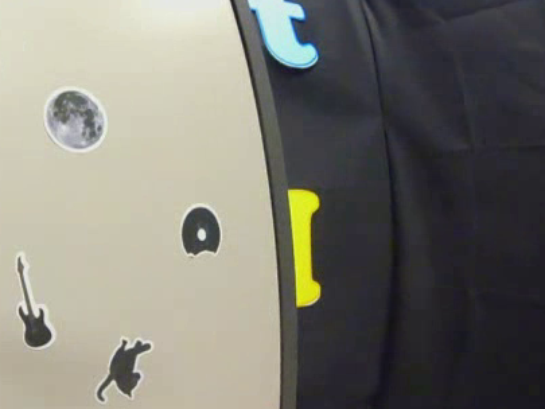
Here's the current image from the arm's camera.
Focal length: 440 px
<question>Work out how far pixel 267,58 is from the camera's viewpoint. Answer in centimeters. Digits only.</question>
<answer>108.4</answer>
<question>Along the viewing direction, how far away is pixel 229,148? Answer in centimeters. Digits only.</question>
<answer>37.5</answer>
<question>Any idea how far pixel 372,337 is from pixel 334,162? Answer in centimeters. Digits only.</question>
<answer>55.6</answer>
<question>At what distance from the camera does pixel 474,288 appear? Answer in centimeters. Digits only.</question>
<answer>101.7</answer>
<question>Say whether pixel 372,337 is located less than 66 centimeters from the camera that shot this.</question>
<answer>no</answer>
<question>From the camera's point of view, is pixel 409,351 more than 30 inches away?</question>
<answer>yes</answer>
